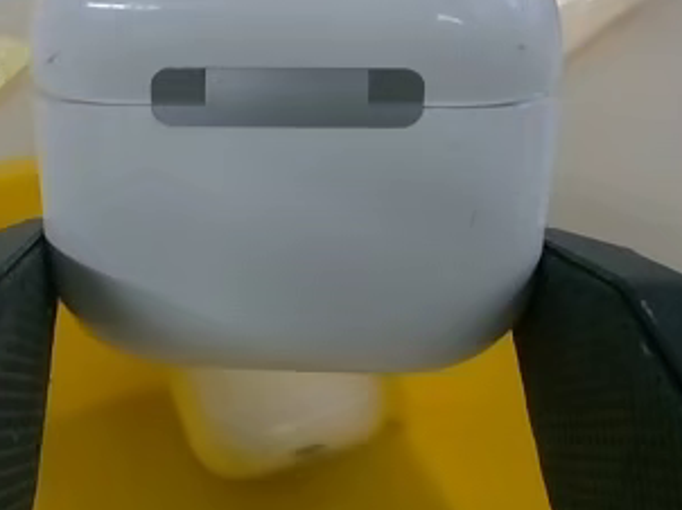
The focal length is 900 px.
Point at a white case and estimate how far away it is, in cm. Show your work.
Position in the image: (296, 107)
Endpoints: (39, 142), (552, 142)
Apparent size = 552 − 39 = 513 px
True size ≈ 5.0 cm
Depth = focal length × true size ÷ apparent size = 900 × 5.0 ÷ 513 = 8.8 cm
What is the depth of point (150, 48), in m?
0.08
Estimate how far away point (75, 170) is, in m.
0.09
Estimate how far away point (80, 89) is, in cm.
8.6
